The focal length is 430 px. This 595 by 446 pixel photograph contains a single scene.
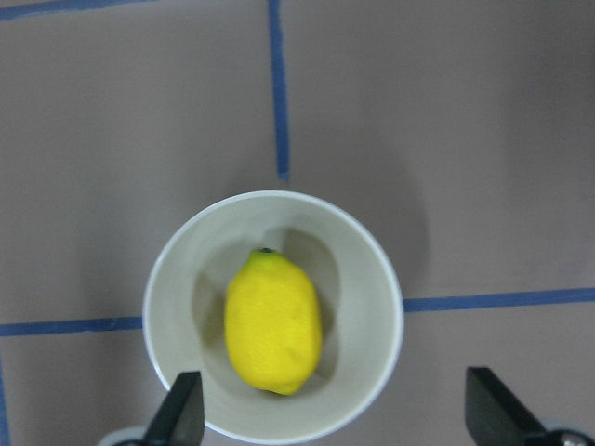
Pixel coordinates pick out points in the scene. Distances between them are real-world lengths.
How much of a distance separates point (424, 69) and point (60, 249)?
29.6 centimetres

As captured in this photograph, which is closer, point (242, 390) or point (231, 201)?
point (231, 201)

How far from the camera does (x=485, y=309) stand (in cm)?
30.9

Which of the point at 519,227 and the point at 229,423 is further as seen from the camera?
the point at 519,227

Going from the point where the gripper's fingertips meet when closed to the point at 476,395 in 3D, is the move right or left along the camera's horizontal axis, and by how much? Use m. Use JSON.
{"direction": "right", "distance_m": 0.044}

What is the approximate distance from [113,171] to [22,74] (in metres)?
0.098

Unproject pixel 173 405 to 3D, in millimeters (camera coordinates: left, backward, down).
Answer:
(36, -123, 52)

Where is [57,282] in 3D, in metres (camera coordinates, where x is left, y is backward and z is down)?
(0.185, -0.330, 0.045)

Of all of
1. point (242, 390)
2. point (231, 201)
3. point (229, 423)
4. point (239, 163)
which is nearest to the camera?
point (231, 201)

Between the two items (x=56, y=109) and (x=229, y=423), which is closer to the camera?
(x=229, y=423)

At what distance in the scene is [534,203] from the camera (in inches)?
11.79

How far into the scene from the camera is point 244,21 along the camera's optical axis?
0.302m

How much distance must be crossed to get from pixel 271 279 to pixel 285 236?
0.169 ft

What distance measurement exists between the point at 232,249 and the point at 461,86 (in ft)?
0.640

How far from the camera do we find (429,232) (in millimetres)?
307

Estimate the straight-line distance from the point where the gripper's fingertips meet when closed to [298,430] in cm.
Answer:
12.8

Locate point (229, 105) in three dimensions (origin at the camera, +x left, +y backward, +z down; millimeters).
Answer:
(50, -308, -84)

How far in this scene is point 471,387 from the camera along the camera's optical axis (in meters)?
0.141

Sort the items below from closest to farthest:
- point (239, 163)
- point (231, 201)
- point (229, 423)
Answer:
point (231, 201), point (229, 423), point (239, 163)

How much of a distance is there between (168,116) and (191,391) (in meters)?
0.229

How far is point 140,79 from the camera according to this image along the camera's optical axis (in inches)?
12.24

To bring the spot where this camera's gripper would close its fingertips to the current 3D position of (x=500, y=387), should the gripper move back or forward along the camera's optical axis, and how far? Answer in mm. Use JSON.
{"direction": "back", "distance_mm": 32}

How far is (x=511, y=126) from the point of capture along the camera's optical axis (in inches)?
11.64

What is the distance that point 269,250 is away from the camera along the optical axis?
296mm

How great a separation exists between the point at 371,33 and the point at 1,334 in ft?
1.179

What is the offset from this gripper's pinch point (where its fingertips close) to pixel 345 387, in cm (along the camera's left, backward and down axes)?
(-1.7, -11.5, 4.7)

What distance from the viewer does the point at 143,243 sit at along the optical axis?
0.323 meters
